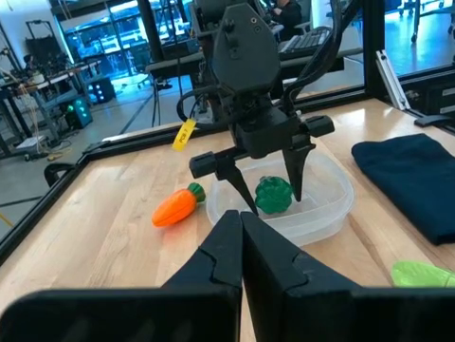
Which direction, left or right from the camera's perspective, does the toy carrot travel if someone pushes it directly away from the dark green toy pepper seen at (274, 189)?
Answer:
left
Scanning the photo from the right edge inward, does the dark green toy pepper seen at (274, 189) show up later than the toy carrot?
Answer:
no
